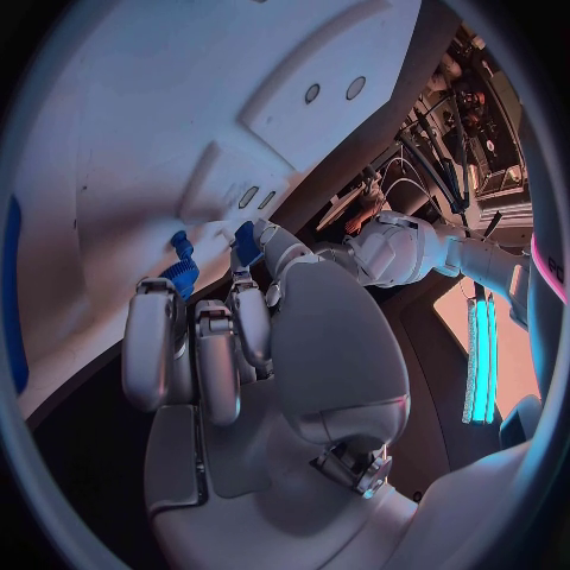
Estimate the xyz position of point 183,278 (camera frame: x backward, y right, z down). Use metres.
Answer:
(-0.143, -0.097, -0.005)

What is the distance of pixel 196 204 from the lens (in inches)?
3.51

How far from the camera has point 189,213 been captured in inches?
3.56

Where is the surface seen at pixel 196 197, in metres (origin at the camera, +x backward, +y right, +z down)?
(-0.085, -0.051, -0.043)

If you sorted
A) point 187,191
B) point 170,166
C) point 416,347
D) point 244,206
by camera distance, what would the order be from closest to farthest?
point 170,166 → point 187,191 → point 244,206 → point 416,347

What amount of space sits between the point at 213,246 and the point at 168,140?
134mm

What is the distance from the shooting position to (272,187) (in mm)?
147

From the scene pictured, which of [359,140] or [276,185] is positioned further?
[359,140]

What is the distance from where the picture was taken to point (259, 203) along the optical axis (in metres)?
0.157

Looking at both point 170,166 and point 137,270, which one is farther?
point 137,270

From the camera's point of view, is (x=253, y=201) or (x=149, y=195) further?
(x=253, y=201)

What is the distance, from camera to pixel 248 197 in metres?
0.132

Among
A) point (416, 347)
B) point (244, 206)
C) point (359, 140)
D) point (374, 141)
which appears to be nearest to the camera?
point (244, 206)

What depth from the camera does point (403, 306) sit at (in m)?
2.232

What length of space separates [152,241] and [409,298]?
315.9 centimetres

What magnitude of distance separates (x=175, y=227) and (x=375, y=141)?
417 mm

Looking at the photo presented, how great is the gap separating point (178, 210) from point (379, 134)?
391 millimetres

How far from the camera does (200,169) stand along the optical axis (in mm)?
75

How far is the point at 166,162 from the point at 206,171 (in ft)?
0.079

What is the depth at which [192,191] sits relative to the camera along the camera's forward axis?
82mm

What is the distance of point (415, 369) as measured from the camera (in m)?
1.334

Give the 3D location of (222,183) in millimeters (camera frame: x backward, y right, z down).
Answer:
(-92, -38, -53)

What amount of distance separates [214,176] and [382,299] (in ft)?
10.880
